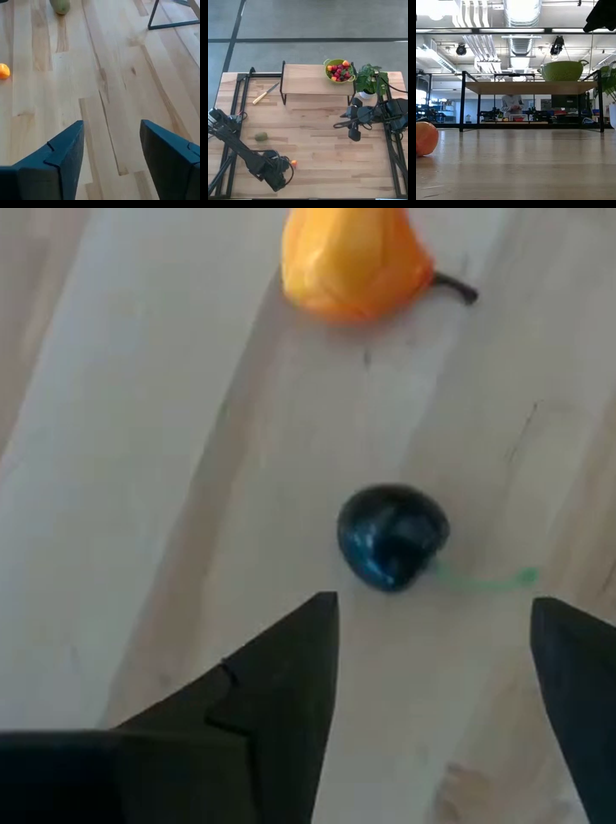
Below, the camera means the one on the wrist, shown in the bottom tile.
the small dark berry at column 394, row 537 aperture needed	1.0 inches
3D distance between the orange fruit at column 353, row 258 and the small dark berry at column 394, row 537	2.4 inches
